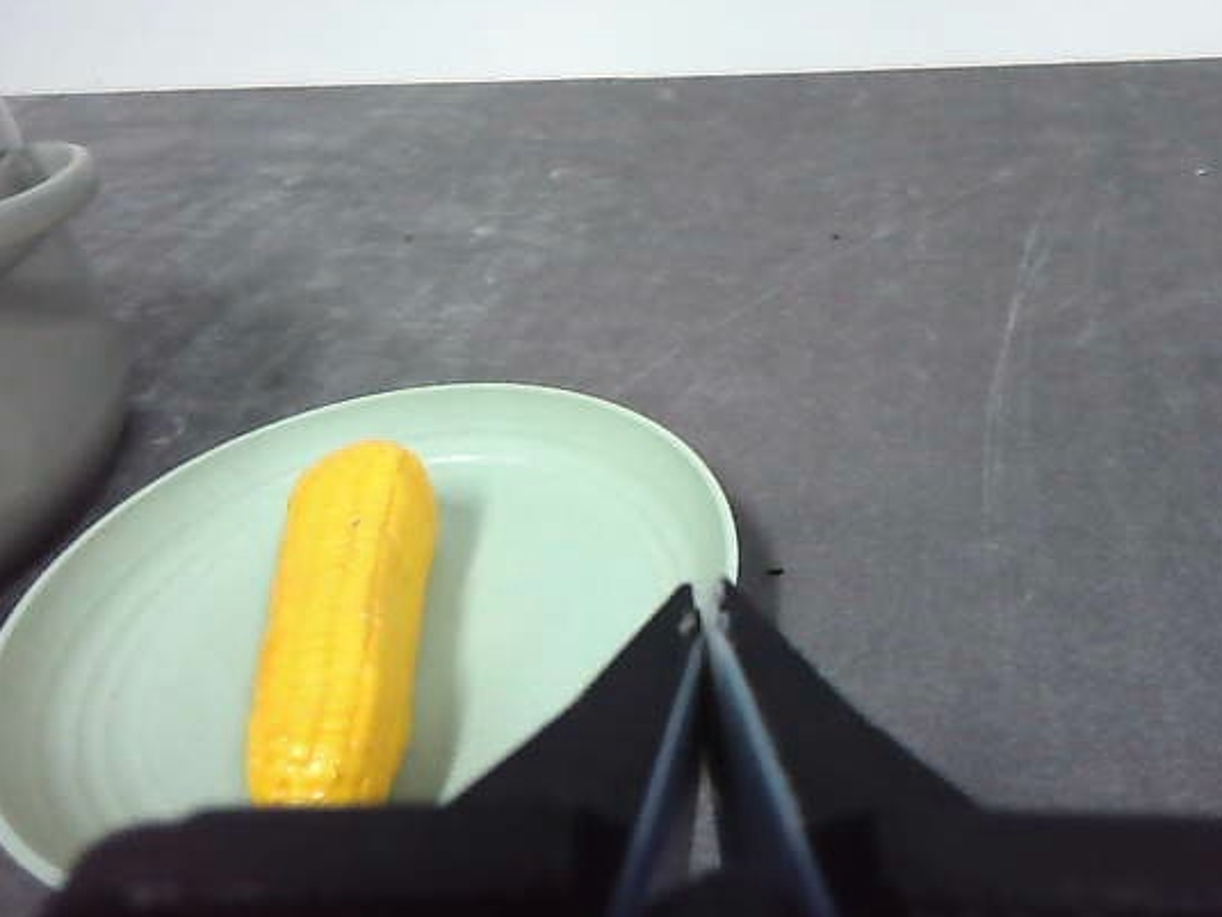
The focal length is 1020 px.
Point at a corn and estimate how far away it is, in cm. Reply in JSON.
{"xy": [336, 664], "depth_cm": 24.3}
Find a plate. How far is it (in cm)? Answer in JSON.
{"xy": [580, 514], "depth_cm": 33.1}
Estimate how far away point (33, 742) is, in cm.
26.0
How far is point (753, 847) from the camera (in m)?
0.095
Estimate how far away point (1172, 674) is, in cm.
26.9
